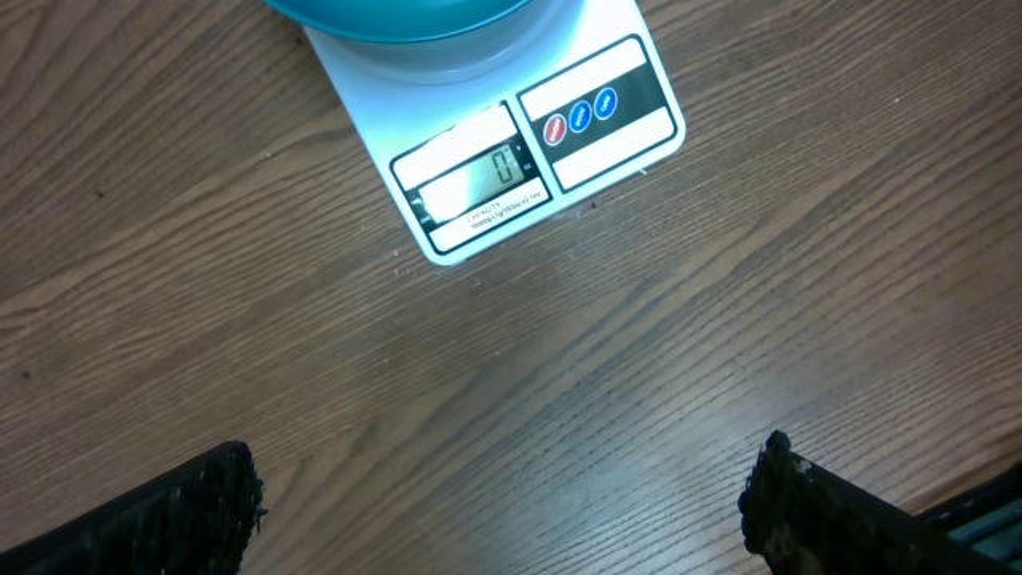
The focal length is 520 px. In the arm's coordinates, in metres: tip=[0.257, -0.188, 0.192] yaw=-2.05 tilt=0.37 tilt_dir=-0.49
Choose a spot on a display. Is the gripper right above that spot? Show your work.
Display: at (459, 190)
Where the gripper would land: (508, 317)
Error right in the picture ~ -0.026 m
Error up in the picture ~ 0.069 m
Picture right, in the arm's axes = (cos(yaw), sin(yaw)) = (cos(-2.05), sin(-2.05)) = (-0.461, -0.887)
Picture up, in the arm's axes = (-sin(yaw), cos(yaw)) = (0.887, -0.461)
Move = error right * picture right + error up * picture up = -0.026 * (-0.461, -0.887) + 0.069 * (0.887, -0.461) = (0.073, -0.009) m
Target = tip + move = (0.257, -0.188) + (0.073, -0.009) = (0.330, -0.197) m
Distance to move = sqrt(0.073**2 + (-0.009)**2) = 0.074 m
Lined up (within 0.02 m)? 0.074 >= 0.02, so no
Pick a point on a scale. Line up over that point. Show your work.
Scale: at (513, 112)
Where the gripper would land: (508, 317)
Error right in the picture ~ 0.001 m
Error up in the picture ~ 0.108 m
Picture right, in the arm's axes = (cos(yaw), sin(yaw)) = (cos(-2.05), sin(-2.05)) = (-0.461, -0.887)
Picture up, in the arm's axes = (-sin(yaw), cos(yaw)) = (0.887, -0.461)
Move = error right * picture right + error up * picture up = 0.001 * (-0.461, -0.887) + 0.108 * (0.887, -0.461) = (0.095, -0.051) m
Target = tip + move = (0.257, -0.188) + (0.095, -0.051) = (0.352, -0.239) m
Distance to move = sqrt(0.095**2 + (-0.051)**2) = 0.108 m
Lined up already (within 0.02 m)? 0.108 >= 0.02, so no
